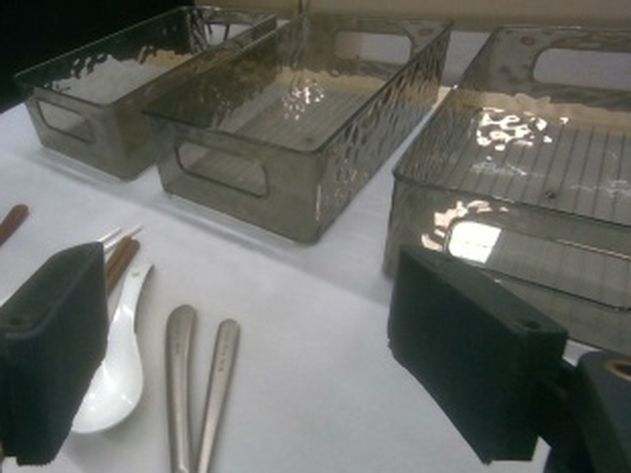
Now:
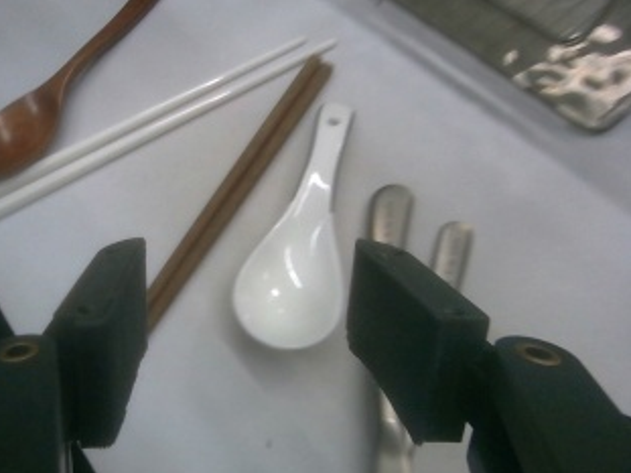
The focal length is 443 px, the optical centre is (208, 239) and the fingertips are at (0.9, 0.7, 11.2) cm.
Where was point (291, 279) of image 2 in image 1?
[102, 384]
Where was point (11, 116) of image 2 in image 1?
out of view
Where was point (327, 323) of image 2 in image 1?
[131, 405]
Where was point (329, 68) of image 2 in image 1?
[137, 242]
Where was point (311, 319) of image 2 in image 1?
[116, 406]
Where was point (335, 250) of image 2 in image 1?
[138, 357]
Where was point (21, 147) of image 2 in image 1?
out of view
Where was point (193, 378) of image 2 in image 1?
out of view
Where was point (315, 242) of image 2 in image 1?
[123, 355]
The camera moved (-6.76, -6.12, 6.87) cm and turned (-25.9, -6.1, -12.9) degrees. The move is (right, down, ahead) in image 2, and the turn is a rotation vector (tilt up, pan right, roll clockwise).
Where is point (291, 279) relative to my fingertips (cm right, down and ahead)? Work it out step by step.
Same point in image 1: (102, 384)
Lens distortion: small
Corrected for the turn = (102, 384) rotated by (25.9, 6.1, 12.9) degrees = (148, 159)
Parallax in x = 148 − 291 = -143 px
Pixels from centre = 148 − 208 = -60 px
Depth = (focal length × move right − pixels from centre × move ahead) / parallax = (443 × (-6.76) − (-60) × 6.87) / (-143) = (-2994.68 − (-412.2)) / (-143) = -2582.48 / (-143) = 18.1 cm
Right of the camera = (x − centre x) × depth / focal length = (291 − 208) × 18.1 / 443 = 3.4 cm
Down from the camera = (y − centre y) × depth / focal length = (279 − 239) × 18.1 / 443 = 1.6 cm
From the fingertips = (right, down, depth) − fingertips = (3.4, 1.6, 18.1) − (0.9, 0.7, 11.2) = (2.5, 0.9, 6.9) cm
Between the fingers? no
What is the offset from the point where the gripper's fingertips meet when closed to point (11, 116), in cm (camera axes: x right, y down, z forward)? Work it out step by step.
Same point in image 1: out of view, so can't triangulate
Depth by eye ≈ 23.2 cm
Right of the camera = (x − centre x) × depth / focal length = (11 − 208) × 23.2 / 443 = -10.3 cm
Down from the camera = (y − centre y) × depth / focal length = (116 − 239) × 23.2 / 443 = -6.4 cm
From the fingertips = (right, down, depth) − fingertips = (-10.3, -6.4, 23.2) − (0.9, 0.7, 11.2) = (-11.2, -7.1, 12.0) cm
Between the fingers? no
